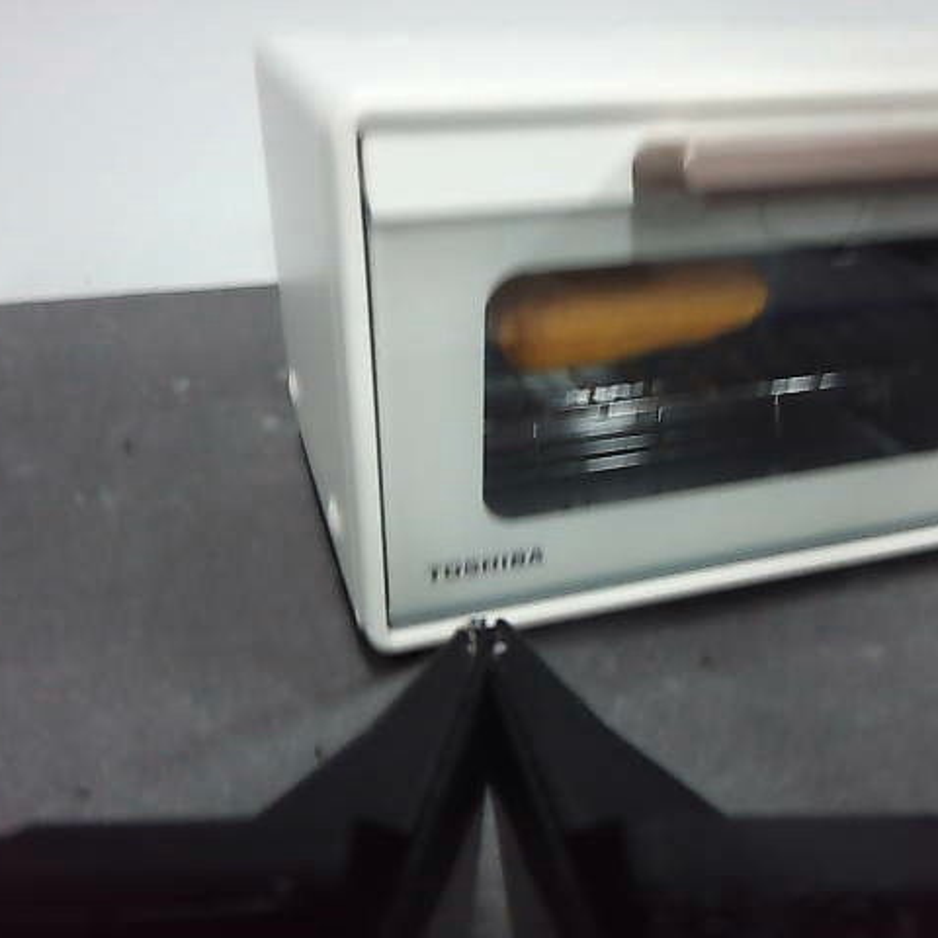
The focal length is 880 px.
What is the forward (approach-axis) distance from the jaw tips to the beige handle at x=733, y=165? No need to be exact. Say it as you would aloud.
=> Fourteen centimetres.
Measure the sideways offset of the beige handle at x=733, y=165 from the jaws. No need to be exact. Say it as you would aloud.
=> Six centimetres to the right.
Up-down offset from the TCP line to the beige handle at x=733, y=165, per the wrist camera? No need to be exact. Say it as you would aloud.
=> Six centimetres up.
